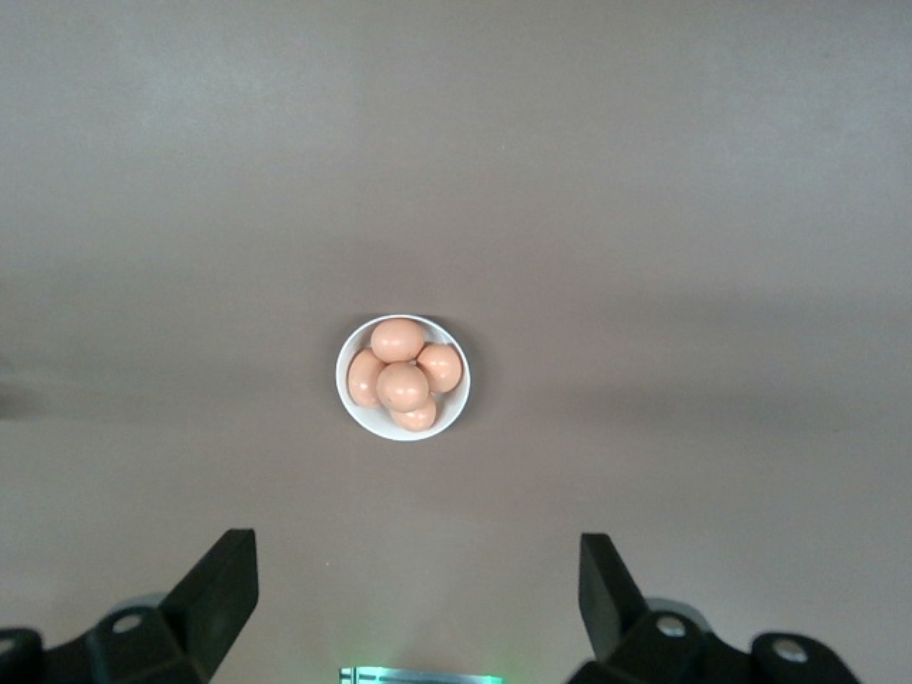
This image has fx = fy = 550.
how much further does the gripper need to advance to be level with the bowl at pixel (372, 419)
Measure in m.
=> Around 0.340 metres
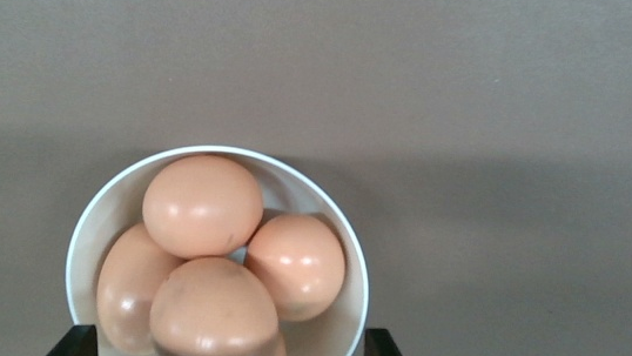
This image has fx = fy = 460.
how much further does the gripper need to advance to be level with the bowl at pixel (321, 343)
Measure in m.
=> Around 0.023 metres
